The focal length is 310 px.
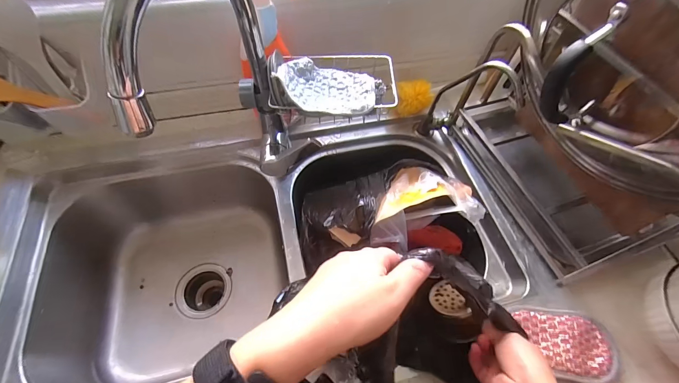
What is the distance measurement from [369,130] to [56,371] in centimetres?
64.2

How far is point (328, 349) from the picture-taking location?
0.612 ft

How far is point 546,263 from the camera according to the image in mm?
477

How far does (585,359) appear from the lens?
403 mm

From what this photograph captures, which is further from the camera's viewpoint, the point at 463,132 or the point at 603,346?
the point at 463,132

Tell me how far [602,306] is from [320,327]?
485 mm

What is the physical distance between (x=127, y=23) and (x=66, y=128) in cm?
41.2

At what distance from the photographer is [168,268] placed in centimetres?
70.0

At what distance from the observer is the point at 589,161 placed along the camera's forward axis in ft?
1.428

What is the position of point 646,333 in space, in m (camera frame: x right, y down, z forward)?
(0.405, 0.187, 0.415)

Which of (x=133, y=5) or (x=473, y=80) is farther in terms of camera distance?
(x=473, y=80)

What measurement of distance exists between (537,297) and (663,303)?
131 mm

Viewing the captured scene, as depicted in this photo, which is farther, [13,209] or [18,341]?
[13,209]

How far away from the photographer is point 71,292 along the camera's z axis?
0.536 meters

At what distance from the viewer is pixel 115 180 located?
1.798 ft

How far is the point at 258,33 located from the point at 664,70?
0.457 meters

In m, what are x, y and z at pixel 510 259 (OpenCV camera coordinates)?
(0.273, 0.107, 0.501)

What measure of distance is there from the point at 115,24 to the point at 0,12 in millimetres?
359

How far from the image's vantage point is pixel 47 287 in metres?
0.492

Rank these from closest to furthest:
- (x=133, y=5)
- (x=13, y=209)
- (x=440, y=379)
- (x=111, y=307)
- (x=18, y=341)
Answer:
(x=133, y=5), (x=440, y=379), (x=18, y=341), (x=13, y=209), (x=111, y=307)

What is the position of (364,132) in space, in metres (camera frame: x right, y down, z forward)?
(0.051, -0.119, 0.635)

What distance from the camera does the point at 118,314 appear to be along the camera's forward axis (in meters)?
0.599

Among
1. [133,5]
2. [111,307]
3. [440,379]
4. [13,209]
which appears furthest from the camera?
[111,307]
